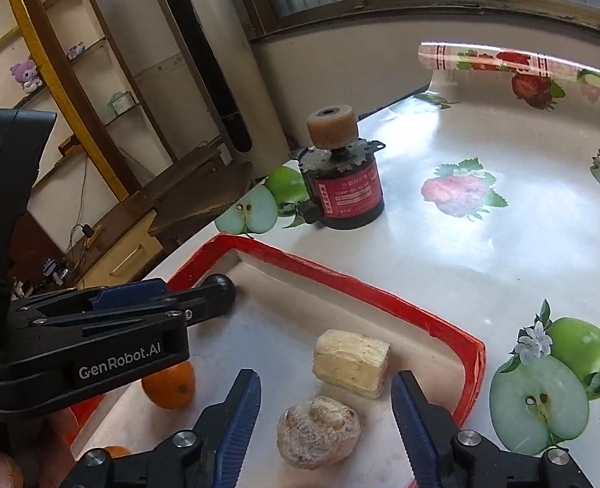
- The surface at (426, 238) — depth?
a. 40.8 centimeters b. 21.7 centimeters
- b. 21.7 centimeters
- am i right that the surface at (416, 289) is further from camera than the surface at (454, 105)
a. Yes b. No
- b. No
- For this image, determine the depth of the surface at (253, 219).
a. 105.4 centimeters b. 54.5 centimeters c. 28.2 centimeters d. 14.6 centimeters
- c. 28.2 centimeters
